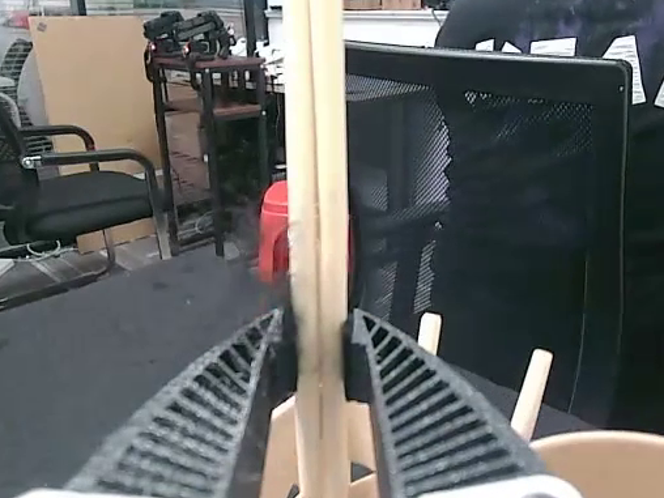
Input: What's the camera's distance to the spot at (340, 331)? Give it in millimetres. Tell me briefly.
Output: Looking through the camera, the spot at (340, 331) is about 129 mm away.
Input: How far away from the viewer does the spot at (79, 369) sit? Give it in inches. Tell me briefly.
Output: Measured from the camera, the spot at (79, 369) is 17 in away.
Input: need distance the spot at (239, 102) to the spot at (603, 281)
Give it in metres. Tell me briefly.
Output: distance from the spot at (239, 102) to the spot at (603, 281) is roughly 1.31 m
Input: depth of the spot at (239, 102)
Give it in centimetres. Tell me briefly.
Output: The range from the camera to the spot at (239, 102) is 165 cm.
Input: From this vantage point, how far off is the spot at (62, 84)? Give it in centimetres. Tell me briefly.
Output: The distance from the camera to the spot at (62, 84) is 163 cm.
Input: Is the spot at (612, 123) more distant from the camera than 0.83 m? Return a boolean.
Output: false
